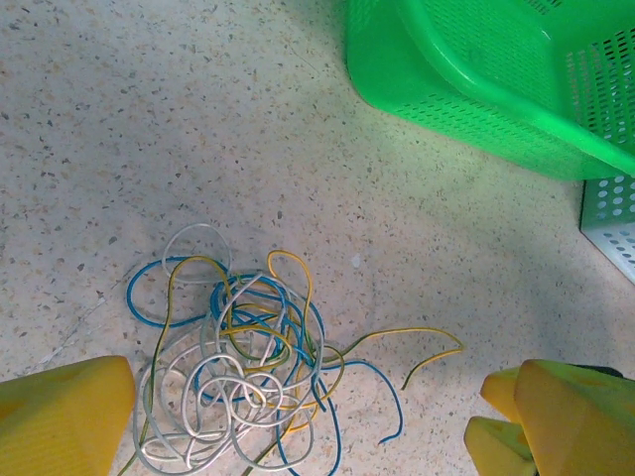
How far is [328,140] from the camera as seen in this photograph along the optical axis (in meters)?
0.273

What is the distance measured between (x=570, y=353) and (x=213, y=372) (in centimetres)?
36.1

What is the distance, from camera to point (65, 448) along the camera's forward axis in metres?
0.072

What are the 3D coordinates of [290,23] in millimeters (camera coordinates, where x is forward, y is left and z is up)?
(274, 19, 153)

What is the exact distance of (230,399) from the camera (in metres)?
0.186

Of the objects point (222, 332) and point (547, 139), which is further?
point (547, 139)

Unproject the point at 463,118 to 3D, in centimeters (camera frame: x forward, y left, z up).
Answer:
(27.8, -10.6, 8.6)

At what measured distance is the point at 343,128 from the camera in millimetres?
282

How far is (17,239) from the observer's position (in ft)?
0.564

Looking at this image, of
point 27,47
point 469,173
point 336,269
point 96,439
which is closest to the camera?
point 96,439

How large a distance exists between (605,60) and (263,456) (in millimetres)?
522

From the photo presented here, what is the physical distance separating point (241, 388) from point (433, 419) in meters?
0.150

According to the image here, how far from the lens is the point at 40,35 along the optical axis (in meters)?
0.191

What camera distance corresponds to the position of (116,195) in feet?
0.644

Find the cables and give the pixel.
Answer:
[239,377]

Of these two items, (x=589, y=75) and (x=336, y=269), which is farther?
(x=589, y=75)

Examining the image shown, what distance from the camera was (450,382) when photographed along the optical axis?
0.958ft

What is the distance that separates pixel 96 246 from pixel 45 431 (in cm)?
13.9

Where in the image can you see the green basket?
(476, 60)
